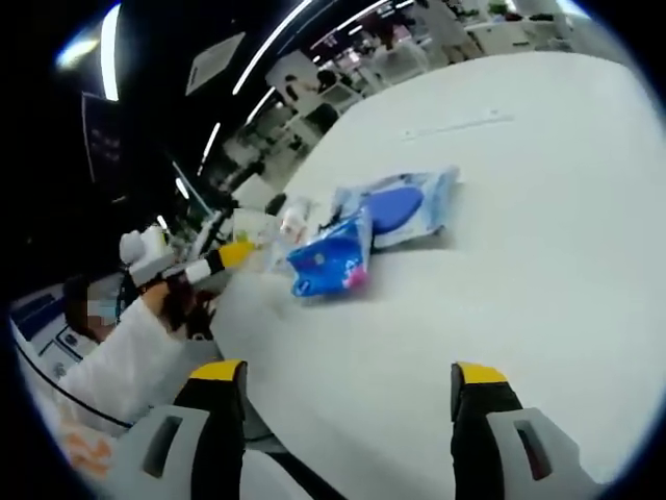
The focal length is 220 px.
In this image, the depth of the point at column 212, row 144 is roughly 381.8cm.
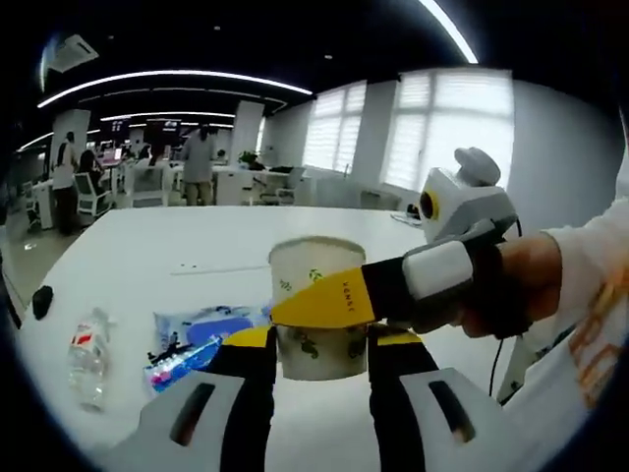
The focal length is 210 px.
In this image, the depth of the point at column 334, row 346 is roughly 9.4cm.
